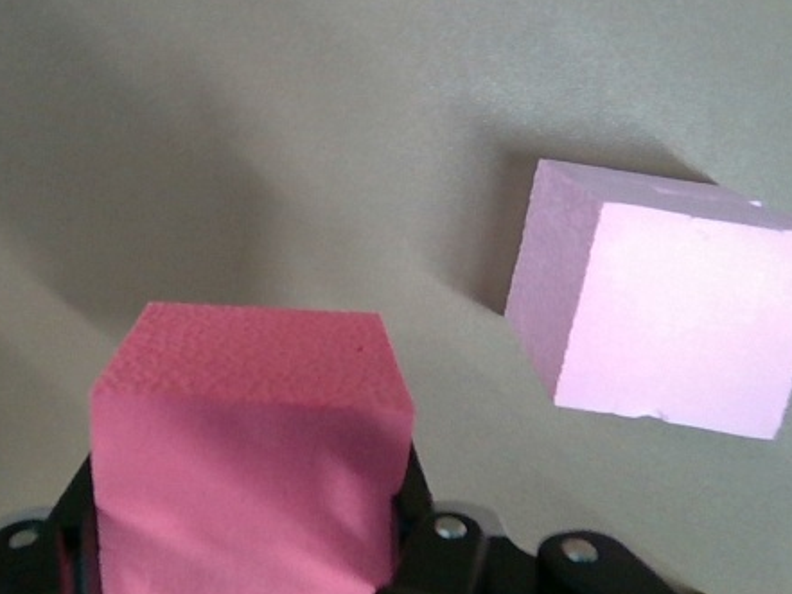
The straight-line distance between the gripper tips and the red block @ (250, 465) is 1.7 inches.
